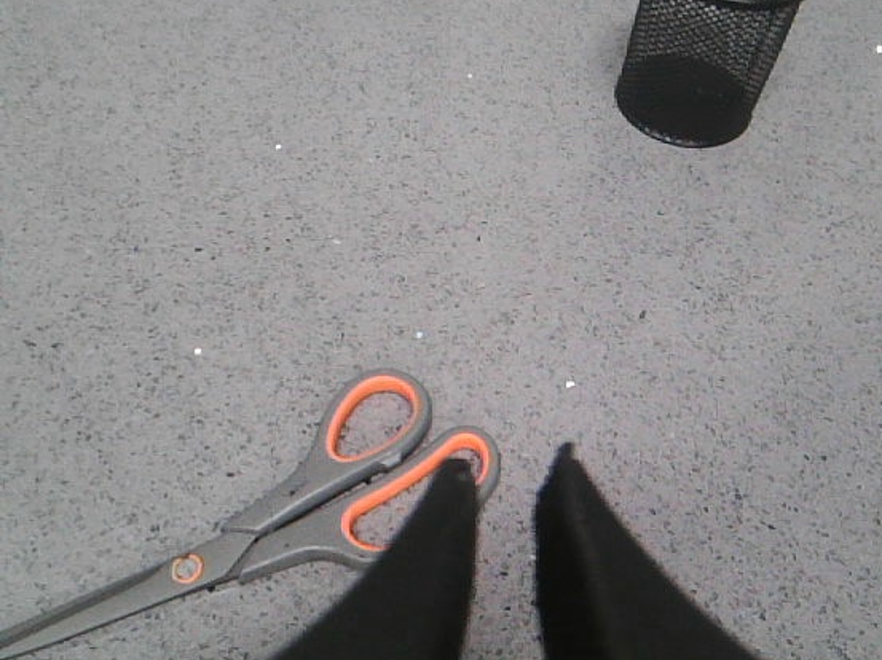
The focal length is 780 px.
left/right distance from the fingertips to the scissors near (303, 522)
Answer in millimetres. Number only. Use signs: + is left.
75
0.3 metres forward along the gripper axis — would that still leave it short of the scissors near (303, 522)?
nope
